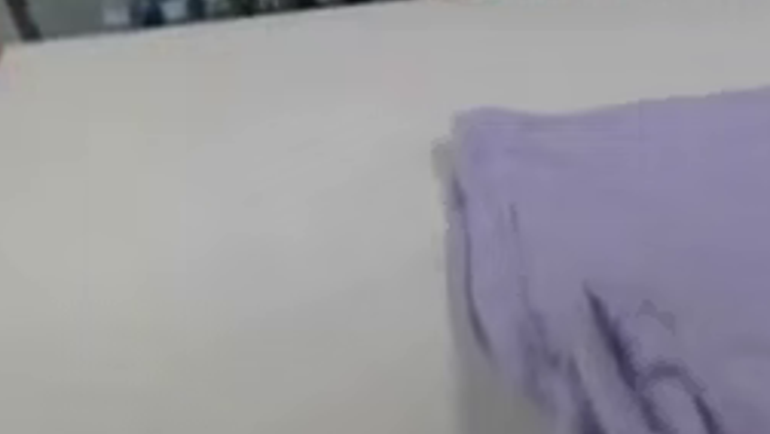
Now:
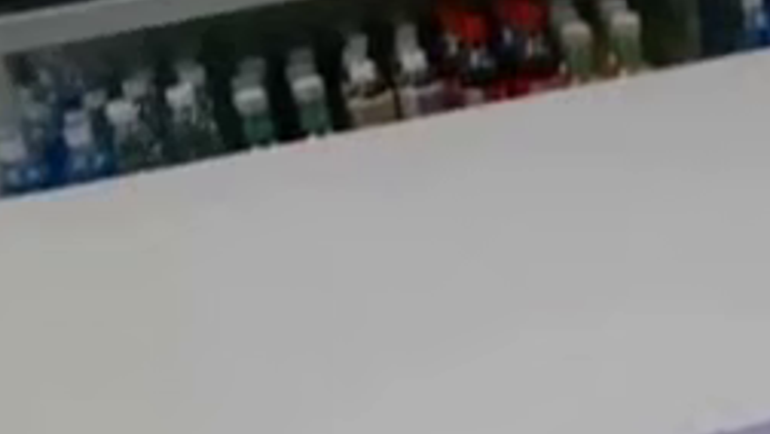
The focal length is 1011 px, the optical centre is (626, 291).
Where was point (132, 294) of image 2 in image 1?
[118, 118]
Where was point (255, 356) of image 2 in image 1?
[191, 168]
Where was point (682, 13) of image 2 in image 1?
out of view
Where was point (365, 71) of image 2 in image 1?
out of view
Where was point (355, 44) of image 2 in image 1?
out of view
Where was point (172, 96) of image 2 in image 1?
out of view
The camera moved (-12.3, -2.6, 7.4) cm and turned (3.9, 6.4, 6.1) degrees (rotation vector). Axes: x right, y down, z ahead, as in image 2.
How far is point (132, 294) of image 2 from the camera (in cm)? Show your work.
Same point in image 1: (118, 118)
Lens distortion: small
With the camera's turn undone = (118, 118) rotated by (-3.9, -6.4, -6.1) degrees = (-41, 243)
Shift in x = -41 - 132 = -173 px
Pixels from centre = -41 - 626 = -667 px
Depth = (focal length * move right - pixels from centre * move ahead) / shift = (1011 * (-12.3) - (-667) * 7.4) / (-173) = (-12435.3 - (-4935.8)) / (-173) = -7499.5 / (-173) = 43.3 cm
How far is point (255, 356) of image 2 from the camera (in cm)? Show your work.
Same point in image 1: (191, 168)
Lens distortion: small
With the camera's turn undone = (191, 168) rotated by (-3.9, -6.4, -6.1) degrees = (45, 288)
Shift in x = 45 - 255 = -210 px
Pixels from centre = 45 - 626 = -581 px
Depth = (focal length * move right - pixels from centre * move ahead) / shift = (1011 * (-12.3) - (-581) * 7.4) / (-210) = (-12435.3 - (-4299.4)) / (-210) = -8135.9 / (-210) = 38.7 cm
